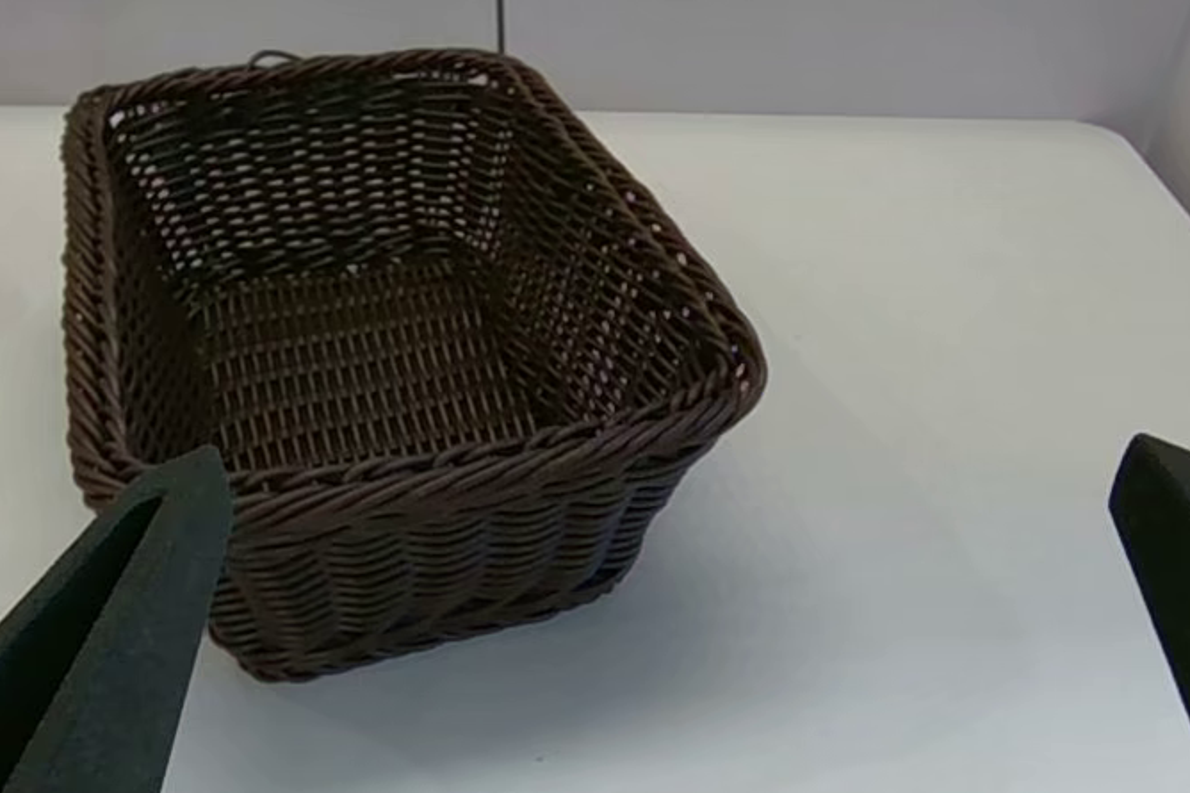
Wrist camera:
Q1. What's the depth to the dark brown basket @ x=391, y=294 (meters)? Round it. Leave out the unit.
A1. 0.54

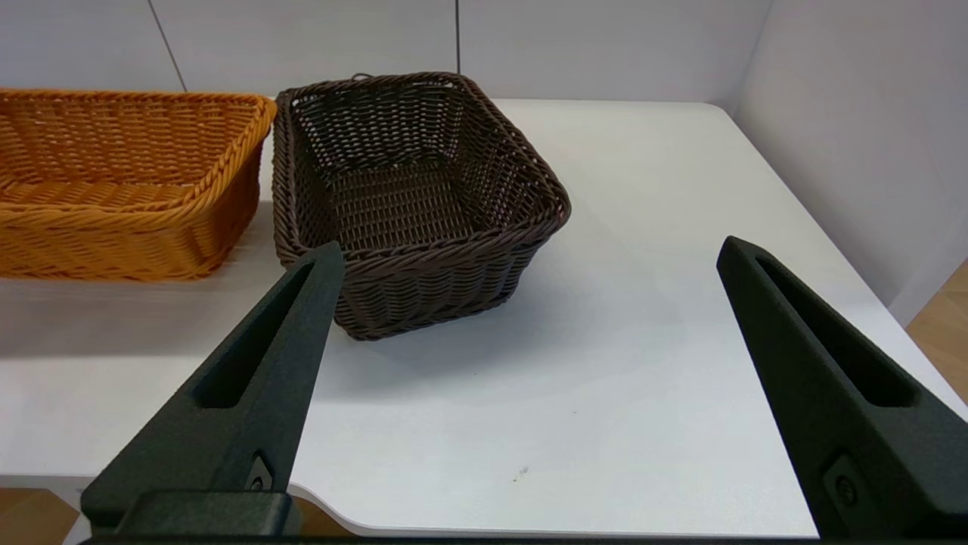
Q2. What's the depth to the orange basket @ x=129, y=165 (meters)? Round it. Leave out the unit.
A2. 0.51

